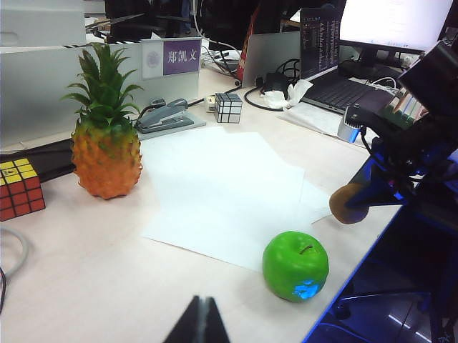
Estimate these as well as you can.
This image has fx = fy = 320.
With only the camera's flash lighting them and equally reflective surfaces, which should I tell someone will look dimmer, the pineapple or the stapler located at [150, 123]? the stapler
For someone facing the camera, would it be right to tell them the green apple is on their left compared to the pineapple? yes
A person stands in front of the camera, facing it. Which of their hands, right or left, is farther from the pineapple? left
If a strip of tape covers one side edge of the picture far enough to hide the stapler but not the green apple, which edge is it on: left or right? left
A gripper starting at the camera moves straight at a fixed speed. Which of the green apple or the stapler takes less time to reach? the green apple
Cropping slivers off the image's lower edge, which object is lost sooner, the green apple or the pineapple? the green apple
